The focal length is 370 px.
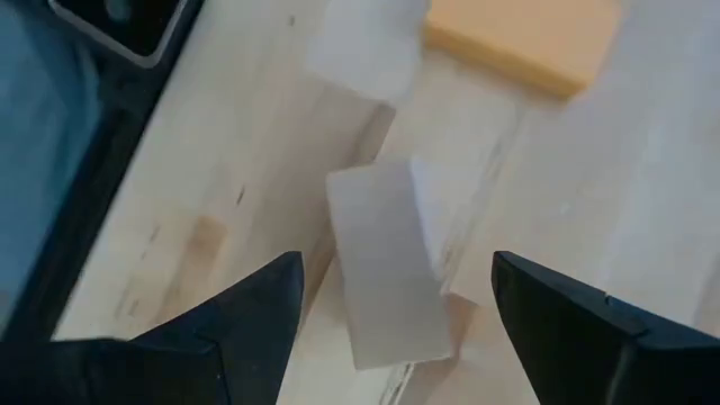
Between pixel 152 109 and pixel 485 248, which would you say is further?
pixel 152 109

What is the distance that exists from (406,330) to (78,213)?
5.82 inches

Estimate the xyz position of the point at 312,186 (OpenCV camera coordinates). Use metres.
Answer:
(-0.022, -0.007, 0.145)

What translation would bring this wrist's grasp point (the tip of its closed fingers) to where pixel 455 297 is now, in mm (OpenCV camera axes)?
(22, 16, 27)

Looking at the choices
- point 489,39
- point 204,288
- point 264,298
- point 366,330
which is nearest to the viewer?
point 264,298

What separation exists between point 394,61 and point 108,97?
4.75 inches

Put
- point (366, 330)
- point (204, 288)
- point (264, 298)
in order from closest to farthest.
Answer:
point (264, 298) → point (366, 330) → point (204, 288)

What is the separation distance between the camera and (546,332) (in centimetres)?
7.9

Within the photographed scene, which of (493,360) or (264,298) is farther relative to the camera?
(493,360)

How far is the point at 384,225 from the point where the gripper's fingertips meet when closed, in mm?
13

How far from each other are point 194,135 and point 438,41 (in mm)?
105

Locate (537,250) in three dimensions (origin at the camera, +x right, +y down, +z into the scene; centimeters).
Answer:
(6.2, 1.7, 13.3)

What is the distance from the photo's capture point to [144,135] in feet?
0.510

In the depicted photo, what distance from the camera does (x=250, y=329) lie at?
70 mm

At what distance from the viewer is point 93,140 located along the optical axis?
15.5cm

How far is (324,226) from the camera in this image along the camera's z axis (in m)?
0.143

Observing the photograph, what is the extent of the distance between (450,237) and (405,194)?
0.037 meters

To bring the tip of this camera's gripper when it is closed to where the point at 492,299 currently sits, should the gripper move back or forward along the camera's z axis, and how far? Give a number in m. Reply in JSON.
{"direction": "forward", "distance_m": 0.025}

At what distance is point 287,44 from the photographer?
0.493 ft

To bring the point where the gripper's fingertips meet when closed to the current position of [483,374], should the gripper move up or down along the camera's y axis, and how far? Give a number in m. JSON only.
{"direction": "down", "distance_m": 0.044}

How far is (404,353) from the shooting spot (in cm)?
10.5

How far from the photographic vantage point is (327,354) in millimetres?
140

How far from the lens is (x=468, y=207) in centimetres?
13.7

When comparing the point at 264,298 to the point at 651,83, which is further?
the point at 651,83

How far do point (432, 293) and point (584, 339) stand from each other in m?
0.044

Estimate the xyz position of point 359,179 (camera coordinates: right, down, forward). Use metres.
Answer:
(-0.003, -0.007, 0.113)

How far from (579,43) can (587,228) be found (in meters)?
0.064
